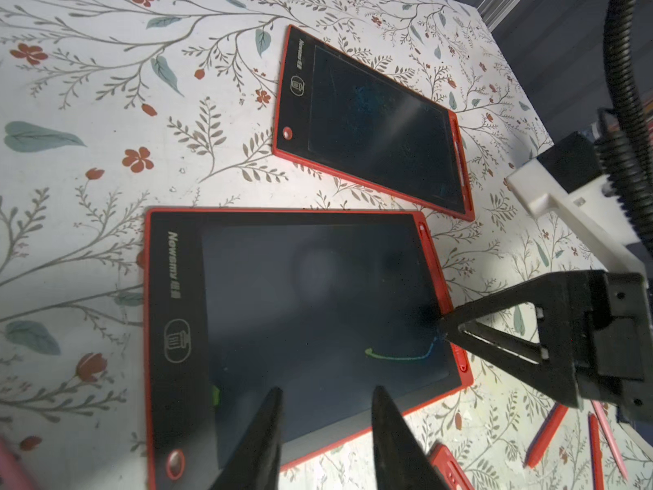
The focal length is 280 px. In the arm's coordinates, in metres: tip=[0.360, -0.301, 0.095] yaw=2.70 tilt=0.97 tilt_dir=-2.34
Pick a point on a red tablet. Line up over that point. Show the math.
Red tablet: pixel (357, 126)
Where the gripper would land: (269, 392)
Error right in the picture ≈ 0.063 m
Error up in the picture ≈ 0.208 m
Picture right, in the arm's axes = (cos(yaw), sin(yaw)) = (cos(2.70), sin(2.70)) = (-0.904, 0.427)
Picture up, in the arm's axes = (-sin(yaw), cos(yaw)) = (-0.427, -0.904)
Move = error right * picture right + error up * picture up = 0.063 * (-0.904, 0.427) + 0.208 * (-0.427, -0.904) = (-0.146, -0.161) m
Goal = tip + move = (0.360, -0.301) + (-0.146, -0.161) = (0.214, -0.462) m
Length of the move = sqrt((-0.146)^2 + (-0.161)^2) = 0.217 m
Lined up before moving (within 0.02 m)? 0.217 >= 0.02, so no
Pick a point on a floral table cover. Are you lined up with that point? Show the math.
Floral table cover: pixel (104, 106)
Where the gripper would land: (269, 392)
Error right in the picture ≈ -0.118 m
Error up in the picture ≈ 0.149 m
Picture right, in the arm's axes = (cos(yaw), sin(yaw)) = (cos(2.70), sin(2.70)) = (-0.904, 0.427)
Picture up, in the arm's axes = (-sin(yaw), cos(yaw)) = (-0.427, -0.904)
Move = error right * picture right + error up * picture up = -0.118 * (-0.904, 0.427) + 0.149 * (-0.427, -0.904) = (0.043, -0.185) m
Goal = tip + move = (0.360, -0.301) + (0.043, -0.185) = (0.403, -0.486) m
Length of the move = sqrt(0.043^2 + (-0.185)^2) = 0.190 m
Lined up (within 0.02 m)? 0.190 >= 0.02, so no
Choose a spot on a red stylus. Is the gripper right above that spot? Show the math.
Red stylus: pixel (547, 431)
Where the gripper would land: (269, 392)
Error right in the picture ≈ 0.251 m
Error up in the picture ≈ -0.034 m
Picture right, in the arm's axes = (cos(yaw), sin(yaw)) = (cos(2.70), sin(2.70)) = (-0.904, 0.427)
Picture up, in the arm's axes = (-sin(yaw), cos(yaw)) = (-0.427, -0.904)
Move = error right * picture right + error up * picture up = 0.251 * (-0.904, 0.427) + (-0.034) * (-0.427, -0.904) = (-0.212, 0.138) m
Goal = tip + move = (0.360, -0.301) + (-0.212, 0.138) = (0.148, -0.163) m
Length of the move = sqrt((-0.212)^2 + 0.138^2) = 0.253 m
Lined up (within 0.02 m)? 0.253 >= 0.02, so no
